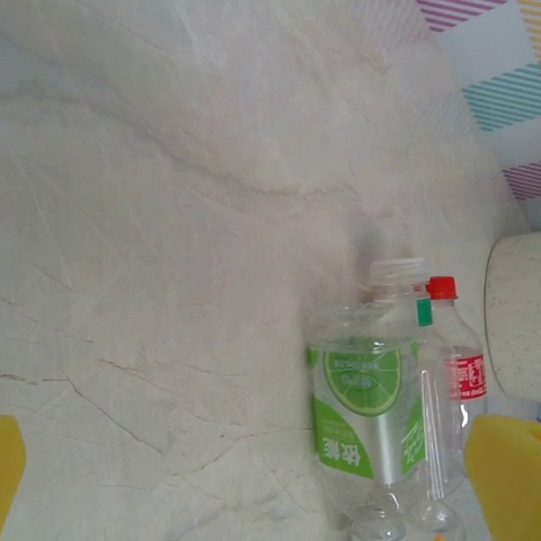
If you had to nudge the red-capped bottle at [455, 383] into the gripper's reach, which direction, right or left, in the camera frame would you nudge it?
(A) left (B) right
A
Does dragging the red-capped bottle at [455, 383] rightward take it away from the middle of the image?
(A) no (B) yes
B
Should a stitched panorama frame go on the right or left edge to reveal more space on the green-labelled bottle at [369, 417]'s side of the gripper?
(A) right (B) left
A
